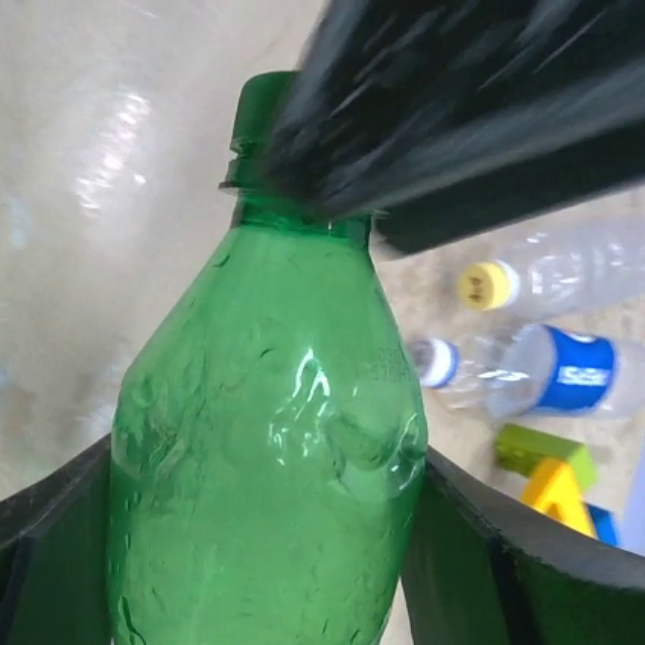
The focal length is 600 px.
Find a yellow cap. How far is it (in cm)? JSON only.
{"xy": [484, 282], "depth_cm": 36.4}
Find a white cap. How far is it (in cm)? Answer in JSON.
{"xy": [435, 356], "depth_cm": 35.9}
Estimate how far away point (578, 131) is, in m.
0.07
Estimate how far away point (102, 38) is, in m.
0.26
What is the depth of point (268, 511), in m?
0.09
